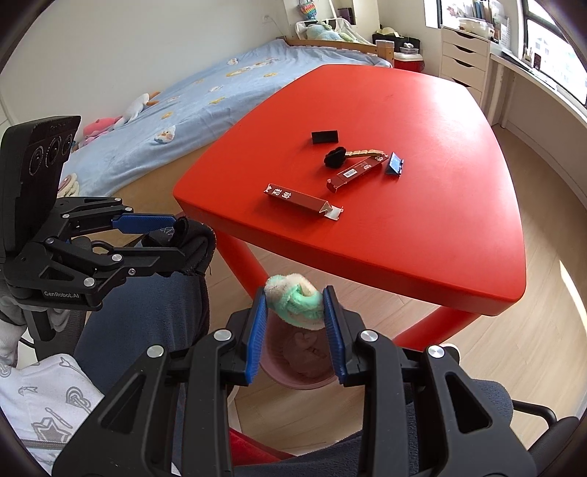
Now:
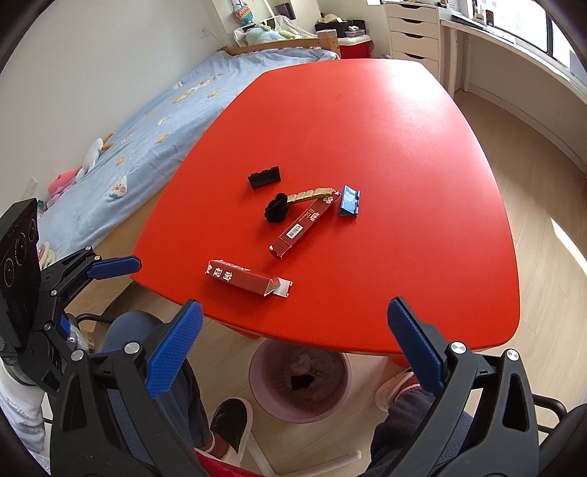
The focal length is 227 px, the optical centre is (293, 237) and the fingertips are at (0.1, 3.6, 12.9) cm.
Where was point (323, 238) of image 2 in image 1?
[371, 185]
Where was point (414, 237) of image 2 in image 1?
[442, 201]
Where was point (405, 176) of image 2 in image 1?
[439, 160]
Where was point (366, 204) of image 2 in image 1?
[406, 171]
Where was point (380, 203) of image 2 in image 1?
[418, 173]
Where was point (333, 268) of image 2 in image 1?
[378, 207]
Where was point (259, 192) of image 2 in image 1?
[317, 147]
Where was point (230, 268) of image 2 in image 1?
[289, 190]
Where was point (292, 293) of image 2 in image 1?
[341, 218]
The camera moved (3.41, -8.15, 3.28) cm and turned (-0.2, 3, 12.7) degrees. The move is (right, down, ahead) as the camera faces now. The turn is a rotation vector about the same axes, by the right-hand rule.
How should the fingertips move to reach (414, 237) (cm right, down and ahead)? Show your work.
Match in image 1: (442, 201)
Lens distortion: too large to triangulate
Depth ≈ 20.0 cm
Right of the camera ≈ 11.9 cm
Down from the camera ≈ 0.0 cm
Offset = (right, down, depth) - fingertips = (11.9, 0.0, 20.0) - (0.1, 3.6, 12.9) = (11.8, -3.6, 7.1) cm
Between the fingers? no
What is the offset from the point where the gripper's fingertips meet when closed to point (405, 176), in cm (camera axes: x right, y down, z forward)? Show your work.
Match in image 1: (439, 160)
Lens distortion: too large to triangulate
Depth ≈ 24.0 cm
Right of the camera ≈ 13.4 cm
Down from the camera ≈ -7.4 cm
Offset = (right, down, depth) - fingertips = (13.4, -7.4, 24.0) - (0.1, 3.6, 12.9) = (13.3, -11.0, 11.1) cm
Between the fingers? no
